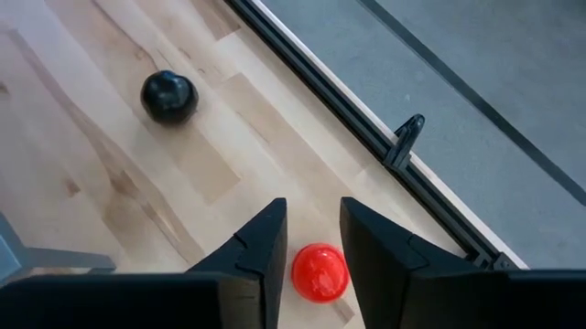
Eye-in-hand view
Prompt: How far away from the viewer does point column 171, row 129 sit?
(1) 33.9 cm
(2) 15.6 cm
Response: 1

Prompt: Given point column 185, row 64 and point column 128, row 243, return the one closer to the camera.
(1) point column 128, row 243
(2) point column 185, row 64
Response: 1

Prompt: Need depth of point column 266, row 123 from the camera.
(1) 77.5 cm
(2) 367.4 cm
(3) 35.6 cm
(4) 168.8 cm
Response: 3

Prompt: Let me know the depth of point column 346, row 214.
(1) 9.5 cm
(2) 18.3 cm
Response: 1

Prompt: From the camera's point of view, is point column 293, row 283 more than 60 cm away?
(1) No
(2) Yes
Response: 1

Prompt: Judge whether point column 180, row 268 lies more than 55 cm away from the camera.
(1) Yes
(2) No
Response: 2

